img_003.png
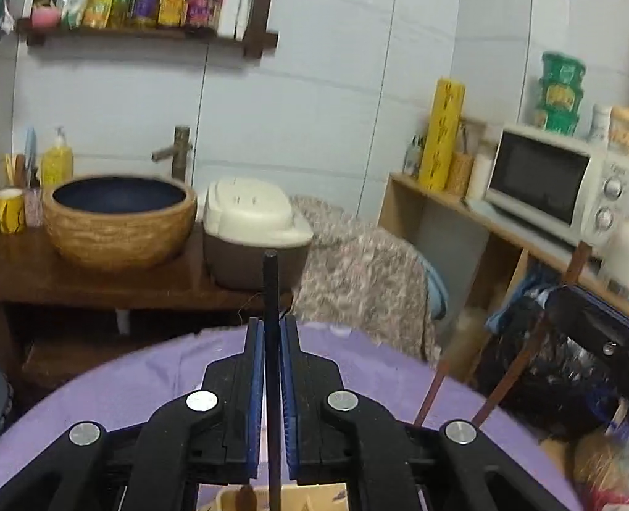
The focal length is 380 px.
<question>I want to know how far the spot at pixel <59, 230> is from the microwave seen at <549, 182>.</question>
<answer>I get 1150 millimetres.</answer>
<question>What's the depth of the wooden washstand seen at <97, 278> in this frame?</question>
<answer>699 millimetres or so.</answer>
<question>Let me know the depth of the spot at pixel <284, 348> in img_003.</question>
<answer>The camera is 100 millimetres from the spot at pixel <284, 348> in img_003.</answer>
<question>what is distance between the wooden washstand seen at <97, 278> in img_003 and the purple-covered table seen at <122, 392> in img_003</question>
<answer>Just about 346 millimetres.</answer>
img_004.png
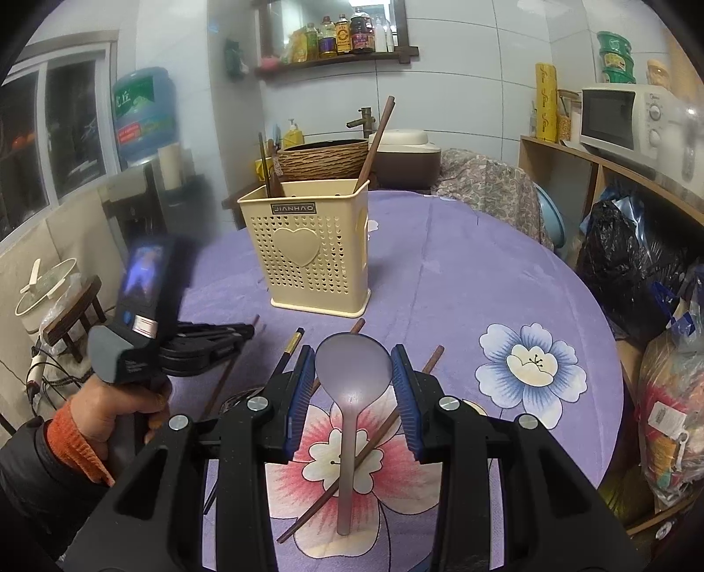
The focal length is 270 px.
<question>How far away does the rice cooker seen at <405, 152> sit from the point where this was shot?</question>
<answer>Depth: 714 millimetres.</answer>
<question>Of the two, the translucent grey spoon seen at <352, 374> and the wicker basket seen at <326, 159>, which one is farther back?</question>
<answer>Farther: the wicker basket</answer>
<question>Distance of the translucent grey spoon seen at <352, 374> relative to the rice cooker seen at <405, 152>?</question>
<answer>Best guess: 745 millimetres.</answer>
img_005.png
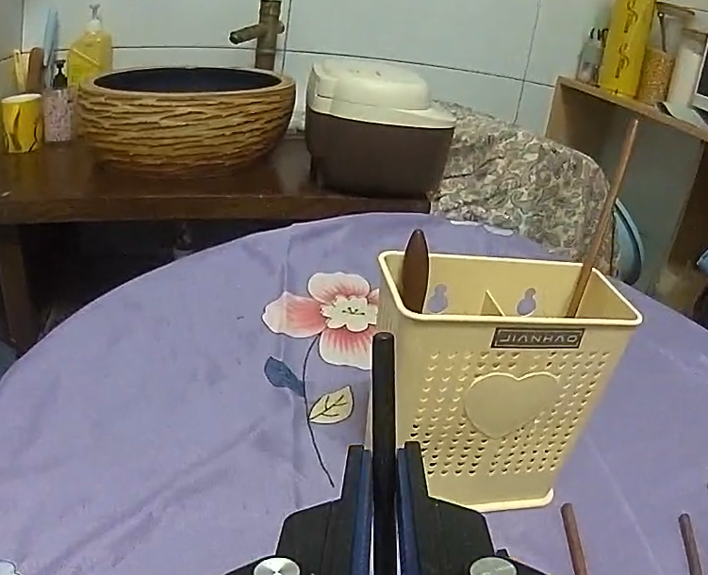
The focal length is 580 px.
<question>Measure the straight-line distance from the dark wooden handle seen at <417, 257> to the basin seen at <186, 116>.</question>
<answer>Approximately 600 millimetres.</answer>
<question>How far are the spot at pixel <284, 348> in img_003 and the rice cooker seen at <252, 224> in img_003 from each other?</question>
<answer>624 millimetres</answer>
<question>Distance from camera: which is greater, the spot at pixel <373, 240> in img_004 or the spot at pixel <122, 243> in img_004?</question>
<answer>The spot at pixel <122, 243> in img_004 lies farther out.</answer>
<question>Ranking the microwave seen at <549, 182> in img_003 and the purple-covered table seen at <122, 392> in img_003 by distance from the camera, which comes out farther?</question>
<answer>the microwave</answer>
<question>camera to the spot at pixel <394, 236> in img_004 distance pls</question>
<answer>Looks like 504 millimetres.</answer>
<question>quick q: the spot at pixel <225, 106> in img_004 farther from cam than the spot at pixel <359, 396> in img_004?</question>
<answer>yes</answer>
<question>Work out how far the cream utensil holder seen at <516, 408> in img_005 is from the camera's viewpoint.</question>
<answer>Around 309 millimetres.</answer>
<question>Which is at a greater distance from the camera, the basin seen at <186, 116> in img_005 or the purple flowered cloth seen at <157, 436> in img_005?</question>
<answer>The basin is further away.</answer>
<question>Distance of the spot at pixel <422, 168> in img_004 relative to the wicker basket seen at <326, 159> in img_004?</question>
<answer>They're about 319 millimetres apart.</answer>
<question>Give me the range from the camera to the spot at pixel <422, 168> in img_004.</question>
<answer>The depth is 752 millimetres.</answer>
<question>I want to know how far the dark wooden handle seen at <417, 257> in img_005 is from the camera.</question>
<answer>Roughly 316 millimetres from the viewpoint.</answer>
